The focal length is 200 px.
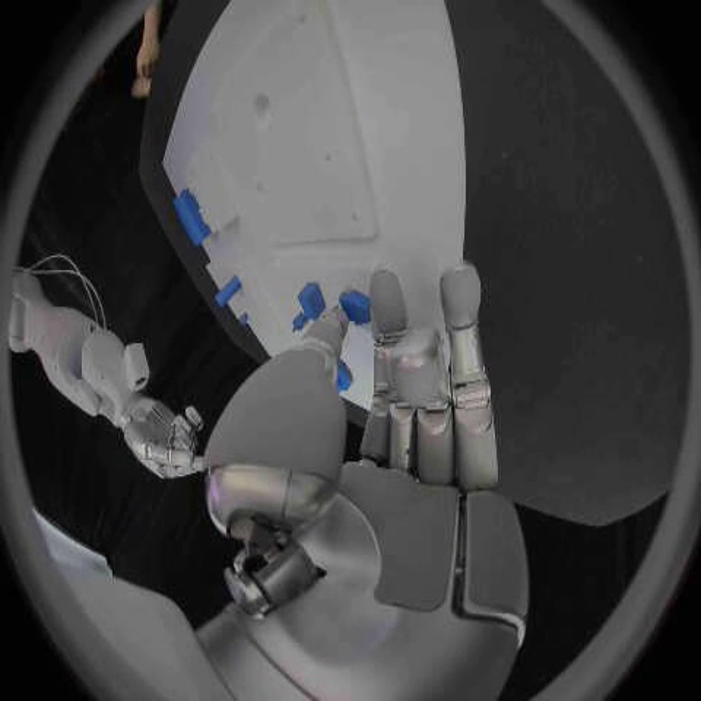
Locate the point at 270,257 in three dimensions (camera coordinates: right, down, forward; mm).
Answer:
(-85, -77, 185)

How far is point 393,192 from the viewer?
0.10 m

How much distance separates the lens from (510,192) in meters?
0.07

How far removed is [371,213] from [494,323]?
101mm

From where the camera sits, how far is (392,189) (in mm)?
94

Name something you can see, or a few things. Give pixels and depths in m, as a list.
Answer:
- board (322, 133): 0.081 m

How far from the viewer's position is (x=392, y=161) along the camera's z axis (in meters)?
0.08

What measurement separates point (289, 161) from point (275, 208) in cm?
4.0

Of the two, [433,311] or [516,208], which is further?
[433,311]

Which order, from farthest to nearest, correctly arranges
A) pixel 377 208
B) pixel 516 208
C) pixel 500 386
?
1. pixel 500 386
2. pixel 377 208
3. pixel 516 208

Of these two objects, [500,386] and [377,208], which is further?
[500,386]

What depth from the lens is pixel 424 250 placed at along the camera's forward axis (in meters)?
0.11

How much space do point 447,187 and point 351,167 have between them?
51 mm

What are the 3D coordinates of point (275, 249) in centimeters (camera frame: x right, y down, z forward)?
(-7.5, -7.8, 17.1)

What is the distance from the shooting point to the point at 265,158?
10.5 cm

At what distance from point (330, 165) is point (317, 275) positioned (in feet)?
0.26

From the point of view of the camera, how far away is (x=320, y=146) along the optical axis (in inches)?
3.39

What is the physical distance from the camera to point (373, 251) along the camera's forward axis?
0.12 metres
